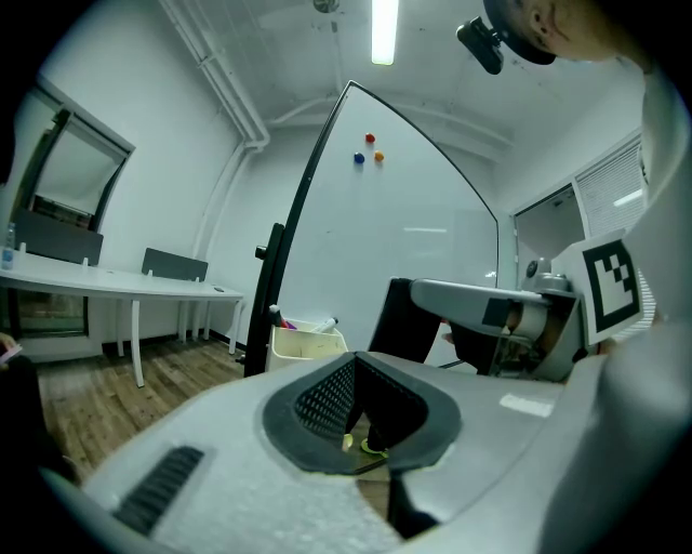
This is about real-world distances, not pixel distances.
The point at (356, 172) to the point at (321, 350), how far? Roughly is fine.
Approximately 394 millimeters.

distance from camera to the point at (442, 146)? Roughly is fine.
Approximately 1813 millimeters.

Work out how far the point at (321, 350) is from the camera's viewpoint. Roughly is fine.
Approximately 267 millimeters.

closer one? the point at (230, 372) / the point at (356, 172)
The point at (356, 172).

